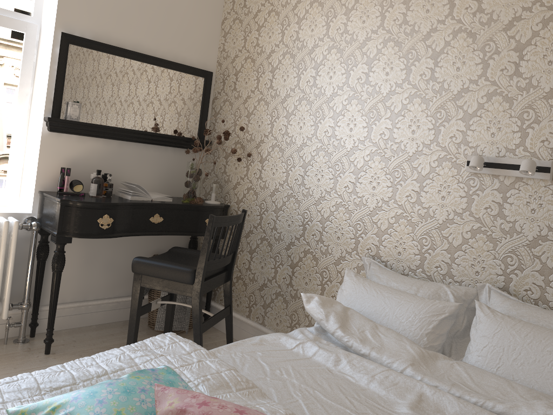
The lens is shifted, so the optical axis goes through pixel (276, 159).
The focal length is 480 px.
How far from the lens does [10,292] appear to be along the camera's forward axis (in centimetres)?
250

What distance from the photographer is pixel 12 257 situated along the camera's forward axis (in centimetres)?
249

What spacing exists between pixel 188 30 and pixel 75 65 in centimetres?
83

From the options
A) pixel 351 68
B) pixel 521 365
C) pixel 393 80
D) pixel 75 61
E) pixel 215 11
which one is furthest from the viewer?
pixel 215 11

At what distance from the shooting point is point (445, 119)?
2.14 m

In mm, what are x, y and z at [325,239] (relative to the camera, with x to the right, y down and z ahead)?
(267, 433, 2573)

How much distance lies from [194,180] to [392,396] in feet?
6.51

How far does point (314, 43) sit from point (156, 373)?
210 centimetres

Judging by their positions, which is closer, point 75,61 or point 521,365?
point 521,365

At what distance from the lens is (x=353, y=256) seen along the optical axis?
243 centimetres

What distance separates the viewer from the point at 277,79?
2972mm

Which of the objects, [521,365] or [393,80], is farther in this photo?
[393,80]

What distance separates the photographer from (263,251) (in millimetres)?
2920

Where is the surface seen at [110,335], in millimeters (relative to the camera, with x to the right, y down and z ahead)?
(-992, 1050, 2847)

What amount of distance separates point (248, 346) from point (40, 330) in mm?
1685

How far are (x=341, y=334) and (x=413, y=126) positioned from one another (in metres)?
1.03

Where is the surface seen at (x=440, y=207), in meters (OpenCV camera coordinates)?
(0.73, 0.21, 2.12)

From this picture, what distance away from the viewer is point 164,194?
128 inches

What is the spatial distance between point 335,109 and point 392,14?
57 centimetres

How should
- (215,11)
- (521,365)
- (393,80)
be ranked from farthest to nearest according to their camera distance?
(215,11)
(393,80)
(521,365)

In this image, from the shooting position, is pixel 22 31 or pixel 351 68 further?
pixel 22 31

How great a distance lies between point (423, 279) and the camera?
2.14 meters

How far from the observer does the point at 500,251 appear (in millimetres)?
1913
